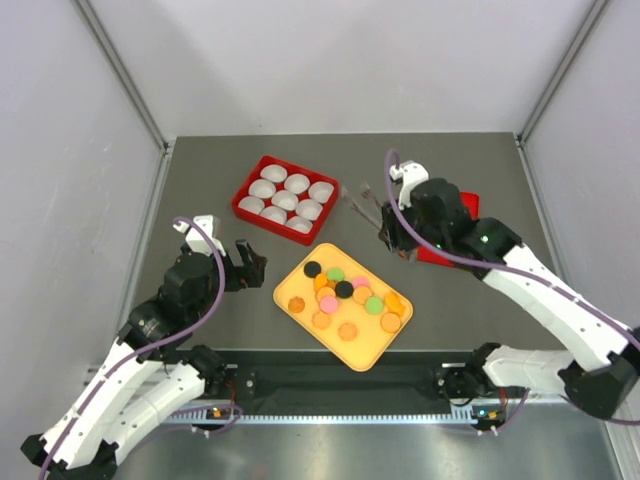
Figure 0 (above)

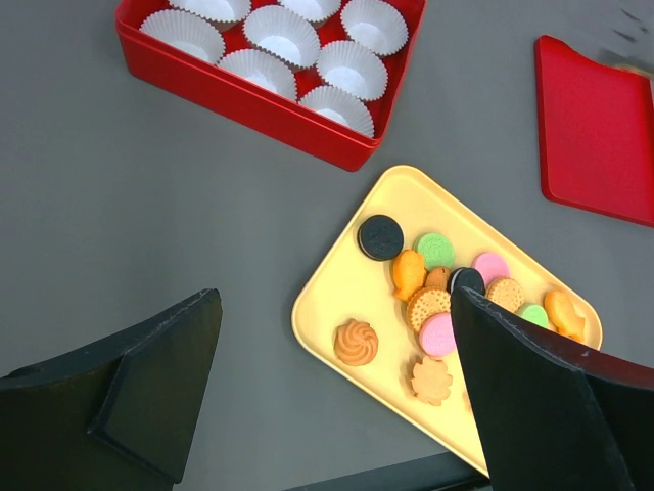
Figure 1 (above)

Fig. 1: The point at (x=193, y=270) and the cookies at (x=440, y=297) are 0.227m apart.
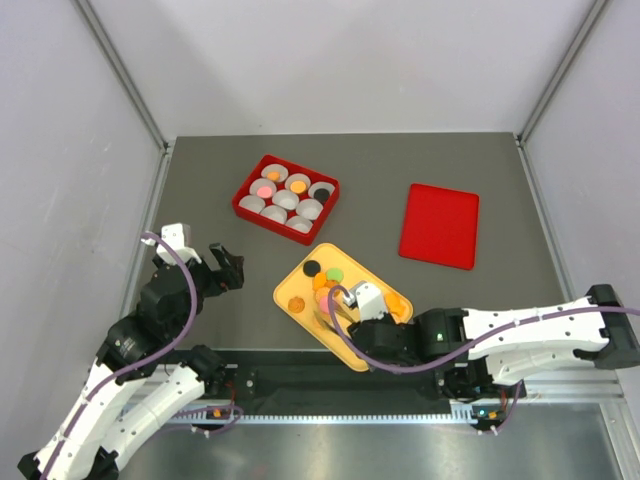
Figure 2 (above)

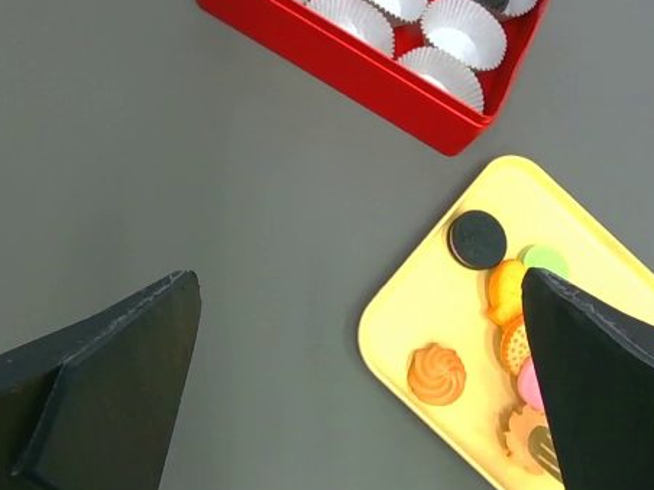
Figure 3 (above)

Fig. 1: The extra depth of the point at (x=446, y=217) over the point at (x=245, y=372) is 0.094m.
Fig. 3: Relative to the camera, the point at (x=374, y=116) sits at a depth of 0.443m.
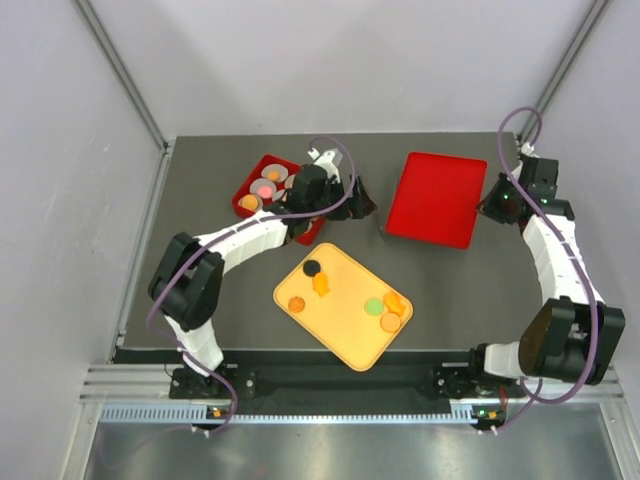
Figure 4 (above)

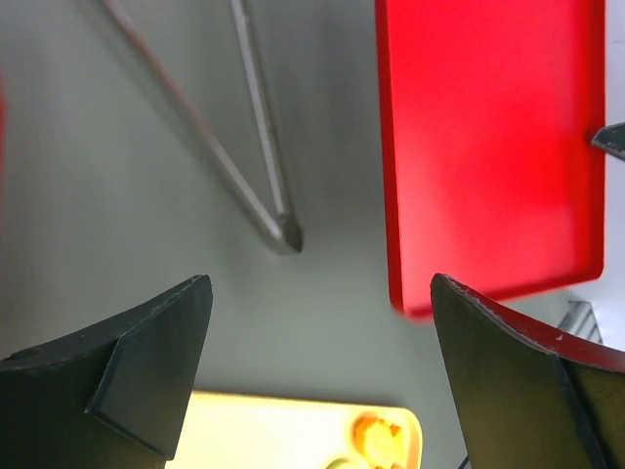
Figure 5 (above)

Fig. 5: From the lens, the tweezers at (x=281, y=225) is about 0.307m away.
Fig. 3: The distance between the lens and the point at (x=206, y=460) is 0.352m.
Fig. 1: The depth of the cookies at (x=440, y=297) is 0.379m.
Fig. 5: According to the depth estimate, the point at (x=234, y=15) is 0.299m from the camera.
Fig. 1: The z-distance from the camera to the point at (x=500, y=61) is 0.520m.
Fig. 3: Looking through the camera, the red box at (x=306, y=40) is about 0.408m away.
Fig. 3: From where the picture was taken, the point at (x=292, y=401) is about 0.373m away.
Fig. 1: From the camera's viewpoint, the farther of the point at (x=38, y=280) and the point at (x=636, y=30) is the point at (x=636, y=30).
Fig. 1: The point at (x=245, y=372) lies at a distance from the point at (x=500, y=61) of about 0.492m.
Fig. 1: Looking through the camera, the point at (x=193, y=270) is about 0.347m away.
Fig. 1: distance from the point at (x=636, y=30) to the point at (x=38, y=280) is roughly 0.860m
